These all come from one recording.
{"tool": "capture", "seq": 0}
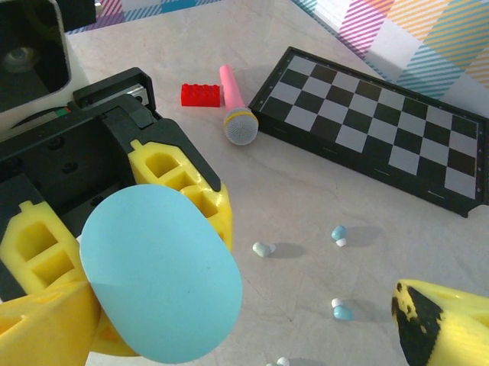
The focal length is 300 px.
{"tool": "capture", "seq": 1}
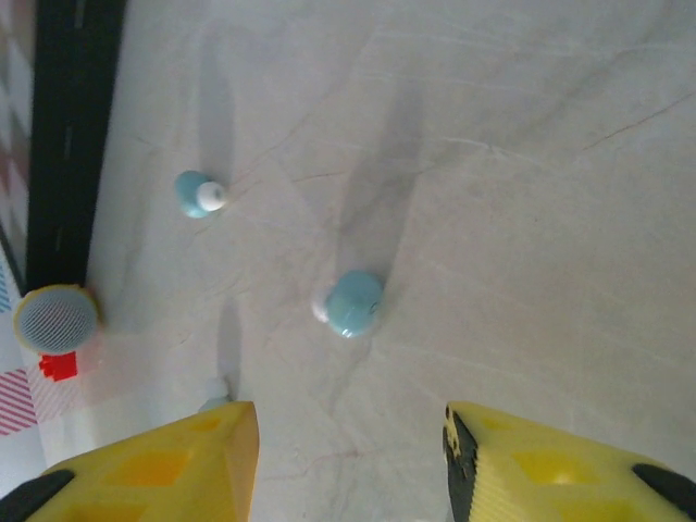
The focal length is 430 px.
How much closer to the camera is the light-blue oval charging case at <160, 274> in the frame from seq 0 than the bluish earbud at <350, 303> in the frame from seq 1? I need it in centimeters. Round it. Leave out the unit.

4

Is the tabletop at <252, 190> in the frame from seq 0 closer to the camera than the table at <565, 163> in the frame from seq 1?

No

